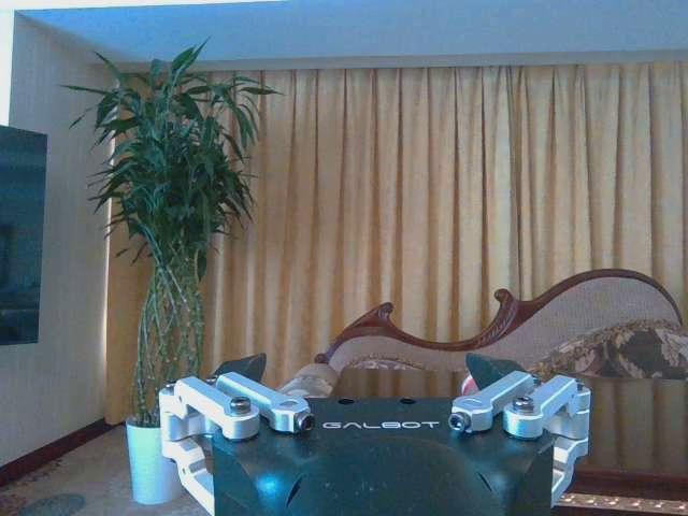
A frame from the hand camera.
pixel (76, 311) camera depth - 2.44 m
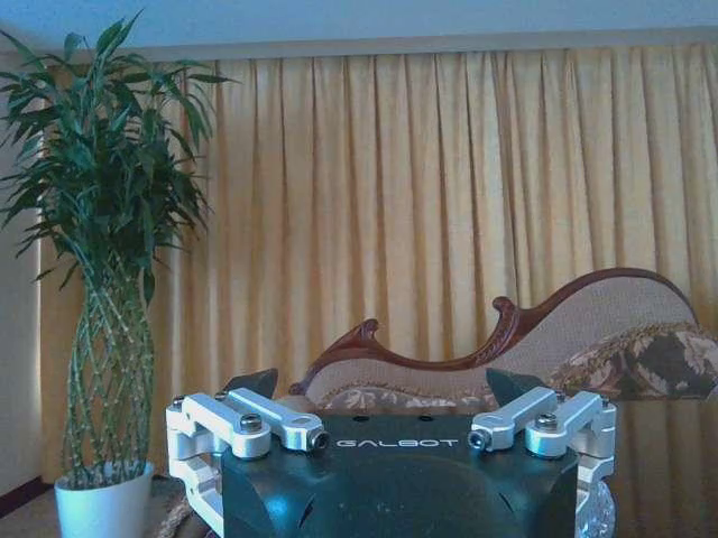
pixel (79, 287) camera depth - 2.36 m
